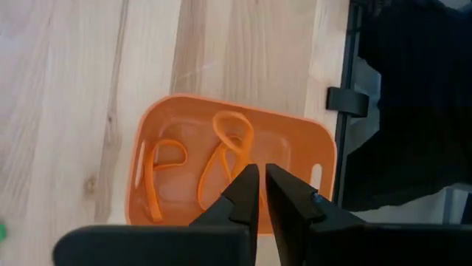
[INFO] hand move to the orange basket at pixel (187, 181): Left: 6 cm, down: 6 cm and forward: 9 cm
